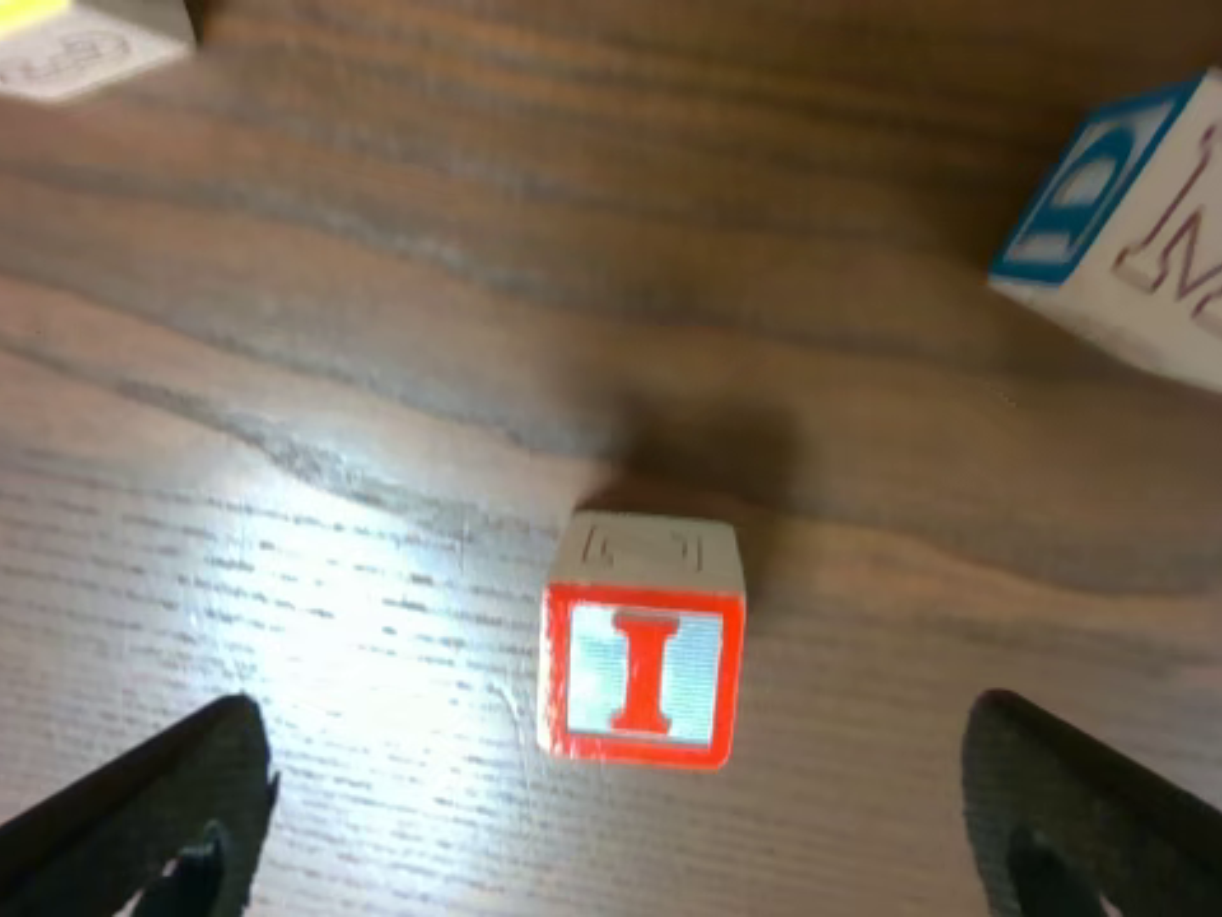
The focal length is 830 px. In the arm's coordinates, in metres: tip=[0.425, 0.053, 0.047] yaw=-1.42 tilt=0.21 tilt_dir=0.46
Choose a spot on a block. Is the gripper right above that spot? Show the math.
Block: at (1213, 215)
Spot straight below the gripper: (615, 647)
Error right in the picture ~ 0.073 m
Error up in the picture ~ 0.062 m
Picture right, in the arm's axes = (cos(yaw), sin(yaw)) = (cos(-1.42), sin(-1.42)) = (0.150, -0.989)
Picture up, in the arm's axes = (-sin(yaw), cos(yaw)) = (0.989, 0.150)
Move = error right * picture right + error up * picture up = 0.073 * (0.150, -0.989) + 0.062 * (0.989, 0.150) = (0.072, -0.063) m
Target = tip + move = (0.425, 0.053) + (0.072, -0.063) = (0.497, -0.010) m
Distance to move = sqrt(0.072**2 + (-0.063)**2) = 0.096 m
Lined up (within 0.02 m)? 0.096 >= 0.02, so no
